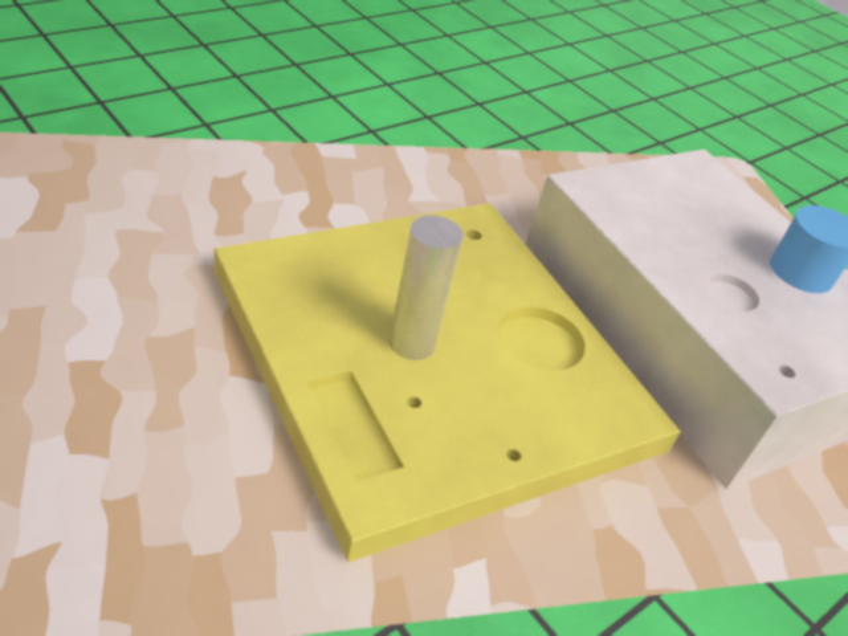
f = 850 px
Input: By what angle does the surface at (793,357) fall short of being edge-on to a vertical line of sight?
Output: approximately 90 deg
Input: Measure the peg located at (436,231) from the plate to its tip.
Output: approximately 0.05 metres
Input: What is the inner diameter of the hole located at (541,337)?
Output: approximately 0.04 metres
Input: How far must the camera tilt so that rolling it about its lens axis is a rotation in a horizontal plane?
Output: approximately 48 deg
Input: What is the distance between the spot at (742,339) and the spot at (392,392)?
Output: approximately 0.13 metres
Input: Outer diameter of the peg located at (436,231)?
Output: approximately 0.02 metres
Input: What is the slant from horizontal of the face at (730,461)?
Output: approximately 90 deg
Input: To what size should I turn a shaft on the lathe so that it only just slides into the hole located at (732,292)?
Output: approximately 0.02 metres
